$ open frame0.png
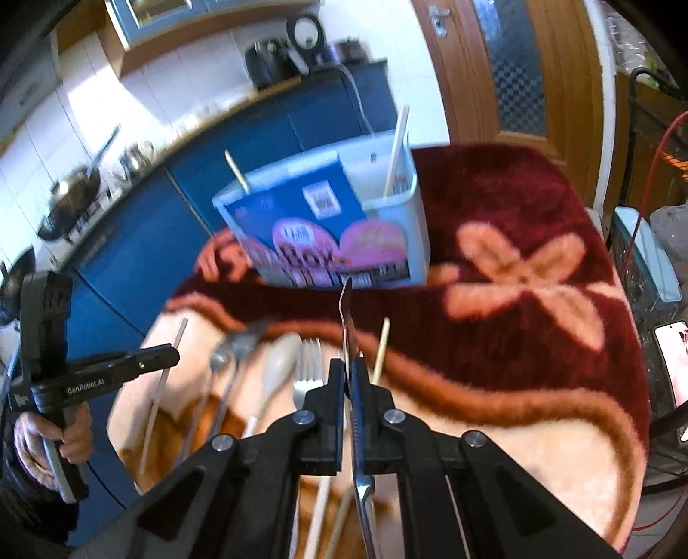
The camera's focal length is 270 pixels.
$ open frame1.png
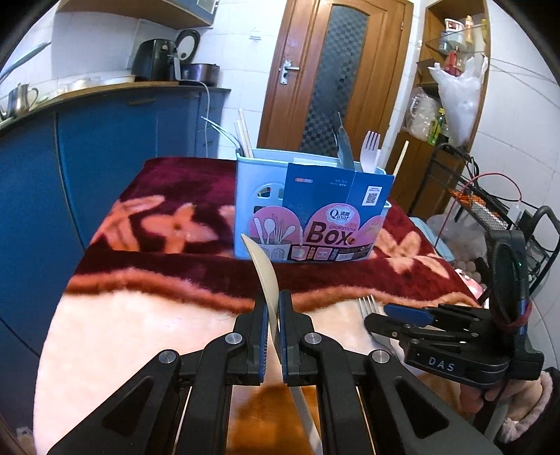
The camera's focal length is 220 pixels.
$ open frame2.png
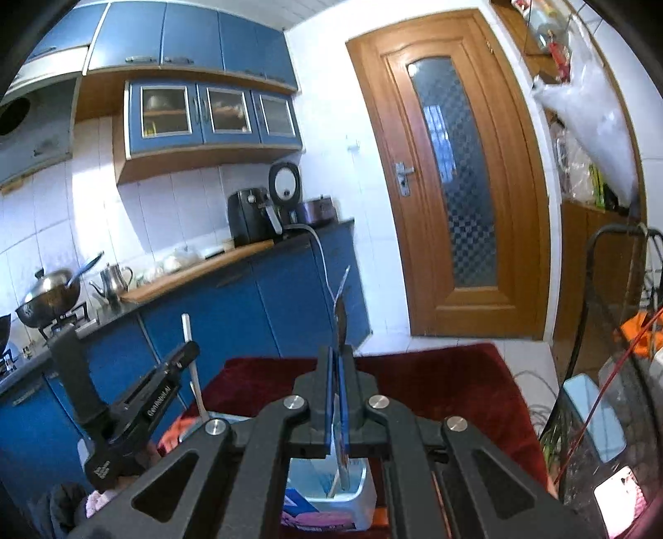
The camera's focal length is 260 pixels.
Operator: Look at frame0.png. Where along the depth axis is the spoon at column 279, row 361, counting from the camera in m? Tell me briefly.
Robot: Roughly 0.208 meters from the viewpoint.
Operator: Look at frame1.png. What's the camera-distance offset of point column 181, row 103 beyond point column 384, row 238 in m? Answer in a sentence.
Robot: My estimate is 0.457 meters.
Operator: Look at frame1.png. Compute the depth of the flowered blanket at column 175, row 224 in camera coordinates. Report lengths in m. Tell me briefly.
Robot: 0.260 meters or so.
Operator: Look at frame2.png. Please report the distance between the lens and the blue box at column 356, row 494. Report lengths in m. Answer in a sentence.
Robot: I'd estimate 0.157 meters.
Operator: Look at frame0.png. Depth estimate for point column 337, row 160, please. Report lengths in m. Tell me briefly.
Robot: Close to 0.148 meters.
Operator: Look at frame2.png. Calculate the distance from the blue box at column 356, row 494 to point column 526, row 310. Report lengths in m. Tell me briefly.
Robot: Close to 1.404 meters.
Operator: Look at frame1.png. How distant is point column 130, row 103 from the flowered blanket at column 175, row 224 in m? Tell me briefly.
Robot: Looks like 0.604 meters.
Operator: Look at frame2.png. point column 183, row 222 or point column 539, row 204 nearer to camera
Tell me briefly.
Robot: Point column 539, row 204, I think.
